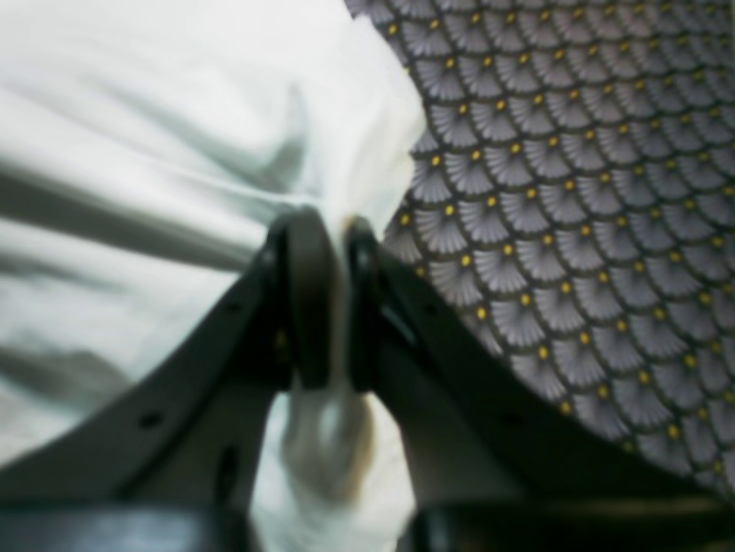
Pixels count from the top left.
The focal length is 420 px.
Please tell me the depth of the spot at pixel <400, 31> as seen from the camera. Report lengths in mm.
232 mm.
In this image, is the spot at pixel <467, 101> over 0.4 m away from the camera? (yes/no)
No.
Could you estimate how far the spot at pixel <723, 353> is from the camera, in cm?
25.6 cm.
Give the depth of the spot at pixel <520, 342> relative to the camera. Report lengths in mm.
215 mm.
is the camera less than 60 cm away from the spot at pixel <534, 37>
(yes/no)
Yes.
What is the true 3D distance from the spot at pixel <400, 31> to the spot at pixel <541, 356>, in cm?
18.8 cm.
